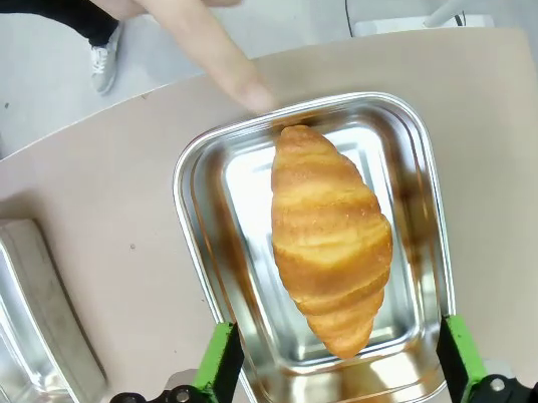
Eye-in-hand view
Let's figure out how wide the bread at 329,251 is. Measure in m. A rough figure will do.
0.06 meters.
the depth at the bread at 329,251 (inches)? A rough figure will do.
7 inches.
